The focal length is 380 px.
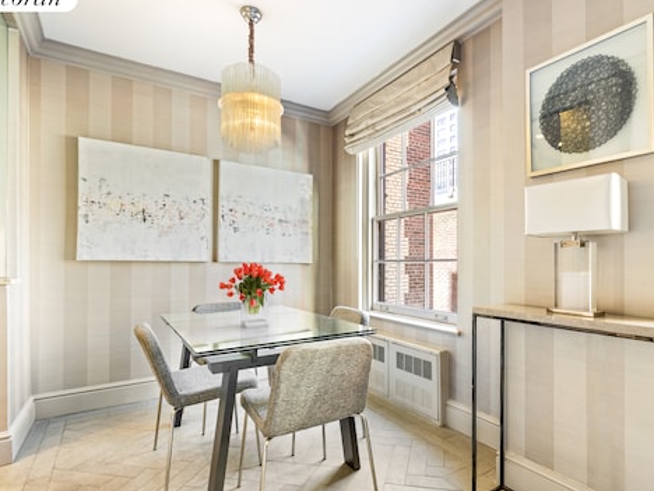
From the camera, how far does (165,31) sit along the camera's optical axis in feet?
9.74

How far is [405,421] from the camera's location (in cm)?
278

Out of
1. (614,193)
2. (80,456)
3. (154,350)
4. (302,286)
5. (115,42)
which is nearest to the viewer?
(614,193)

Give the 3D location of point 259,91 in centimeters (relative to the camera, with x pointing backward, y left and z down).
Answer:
(-240, 39, -93)

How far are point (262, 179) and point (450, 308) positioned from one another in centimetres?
222

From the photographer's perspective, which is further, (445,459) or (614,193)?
(445,459)

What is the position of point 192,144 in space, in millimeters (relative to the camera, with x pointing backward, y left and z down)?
(-3697, 1201, -917)

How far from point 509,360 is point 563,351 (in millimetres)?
312

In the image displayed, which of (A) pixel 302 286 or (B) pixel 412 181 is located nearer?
(B) pixel 412 181

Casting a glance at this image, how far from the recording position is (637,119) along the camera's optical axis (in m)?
1.42

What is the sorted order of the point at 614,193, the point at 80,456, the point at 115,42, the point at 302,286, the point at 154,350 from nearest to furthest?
1. the point at 614,193
2. the point at 154,350
3. the point at 80,456
4. the point at 115,42
5. the point at 302,286

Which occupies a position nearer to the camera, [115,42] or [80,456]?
[80,456]

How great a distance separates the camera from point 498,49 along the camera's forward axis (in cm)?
238

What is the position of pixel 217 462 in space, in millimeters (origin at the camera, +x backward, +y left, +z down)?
(-1840, 503, 1025)

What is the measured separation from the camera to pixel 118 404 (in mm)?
3339

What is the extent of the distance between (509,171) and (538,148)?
0.20 m

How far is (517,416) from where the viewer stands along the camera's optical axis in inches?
73.7

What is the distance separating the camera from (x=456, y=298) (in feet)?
9.28

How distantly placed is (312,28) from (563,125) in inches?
74.7

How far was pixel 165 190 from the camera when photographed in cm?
352

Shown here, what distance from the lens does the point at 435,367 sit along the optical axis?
268 centimetres

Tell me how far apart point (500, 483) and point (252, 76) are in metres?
2.72

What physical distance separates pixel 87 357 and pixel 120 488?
1.45m
